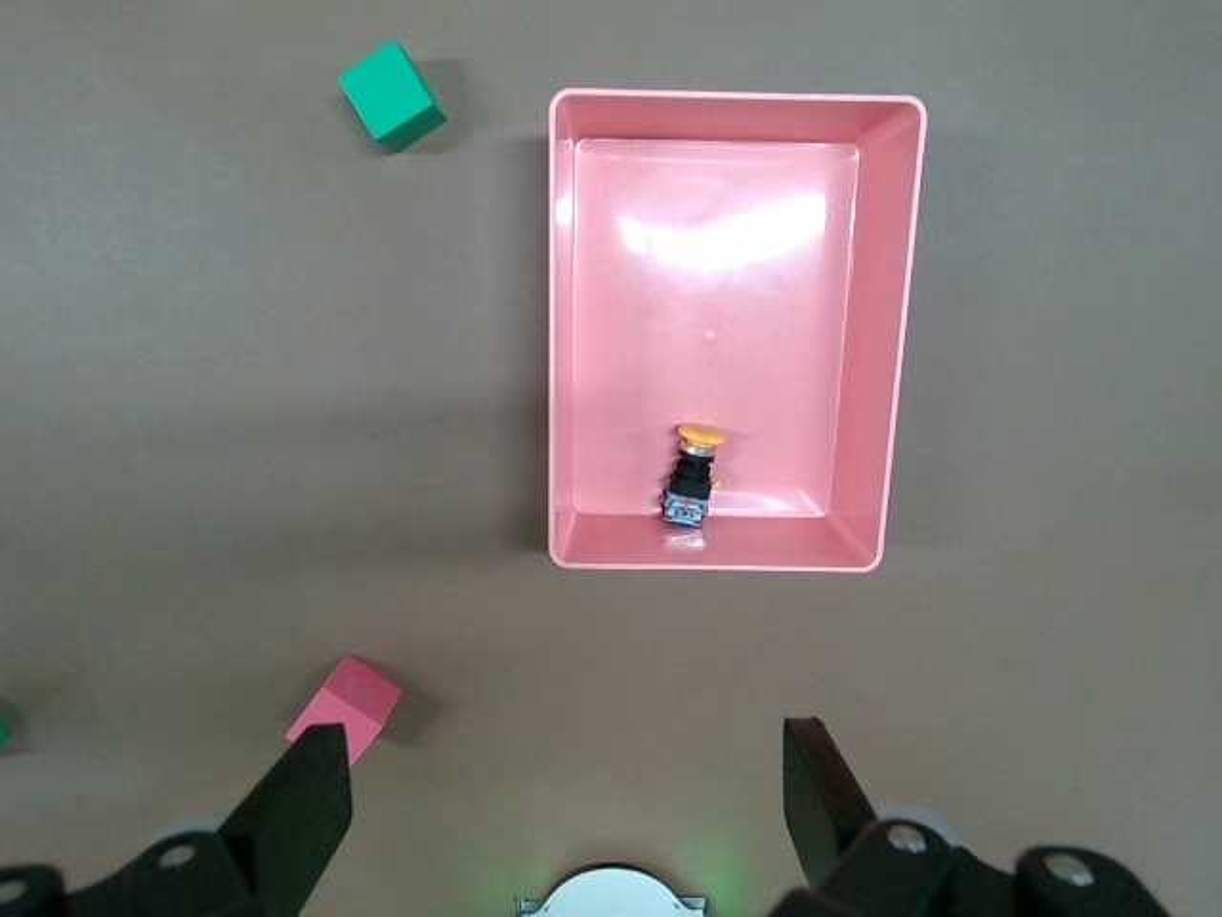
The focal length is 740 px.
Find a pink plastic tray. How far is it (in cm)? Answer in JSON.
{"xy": [732, 230], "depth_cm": 57.2}
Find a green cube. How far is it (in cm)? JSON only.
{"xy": [384, 86], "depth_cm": 50.5}
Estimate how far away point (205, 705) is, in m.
0.674
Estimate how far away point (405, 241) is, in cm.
57.7
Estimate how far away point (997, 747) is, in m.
0.679
